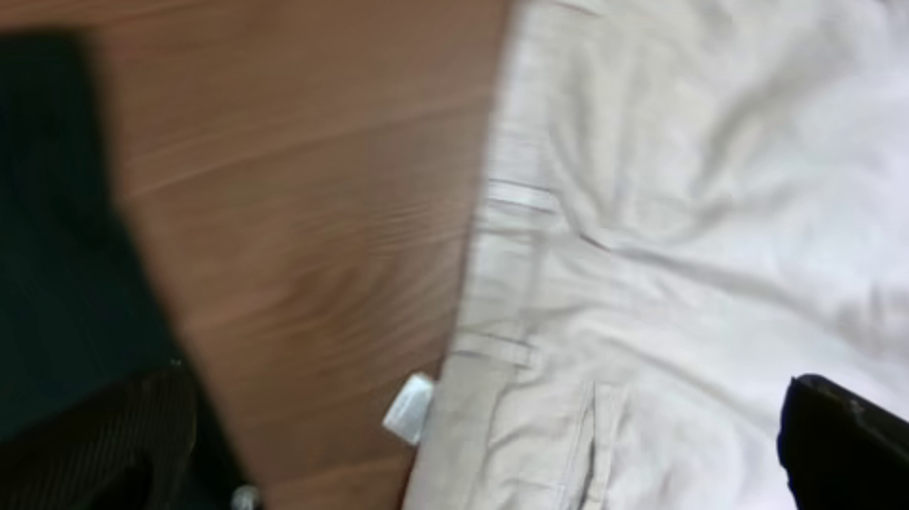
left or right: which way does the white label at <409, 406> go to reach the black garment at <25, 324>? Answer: left
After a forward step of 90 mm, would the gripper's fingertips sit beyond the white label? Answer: nope
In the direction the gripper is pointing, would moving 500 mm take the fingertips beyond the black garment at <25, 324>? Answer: yep
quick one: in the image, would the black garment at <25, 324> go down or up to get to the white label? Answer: down
